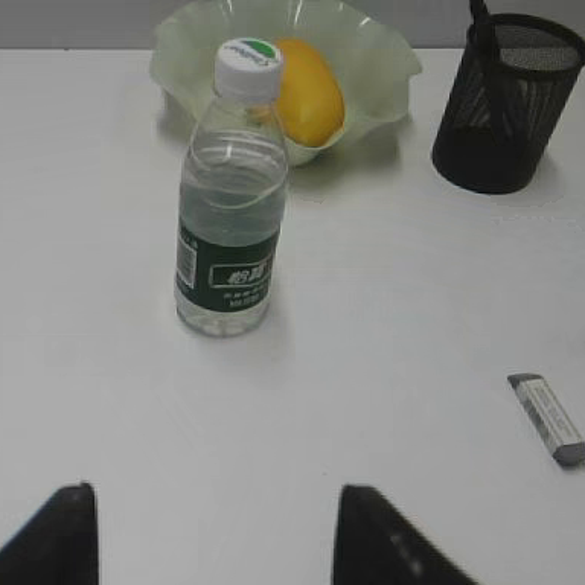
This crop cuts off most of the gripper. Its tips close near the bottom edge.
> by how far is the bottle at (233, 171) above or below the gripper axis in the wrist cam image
1.9 cm up
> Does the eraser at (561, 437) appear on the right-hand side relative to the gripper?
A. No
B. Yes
B. Yes
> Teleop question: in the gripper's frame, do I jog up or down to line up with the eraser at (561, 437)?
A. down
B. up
A. down
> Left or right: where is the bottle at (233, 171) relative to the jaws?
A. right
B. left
A. right
